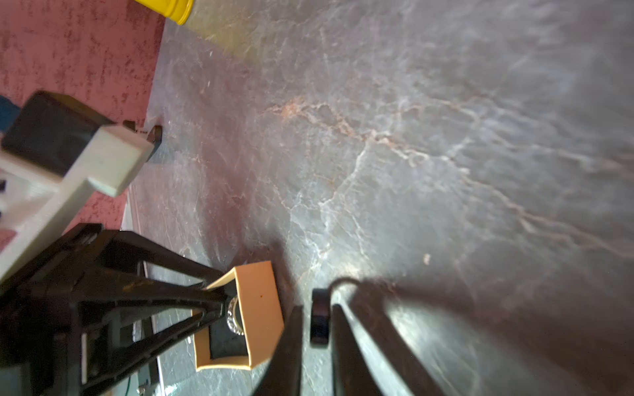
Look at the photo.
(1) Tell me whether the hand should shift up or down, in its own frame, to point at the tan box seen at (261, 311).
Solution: Down.
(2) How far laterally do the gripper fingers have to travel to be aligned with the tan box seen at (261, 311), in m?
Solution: Left: 0.030 meters.
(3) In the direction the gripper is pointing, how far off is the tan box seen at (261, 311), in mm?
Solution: 23 millimeters.
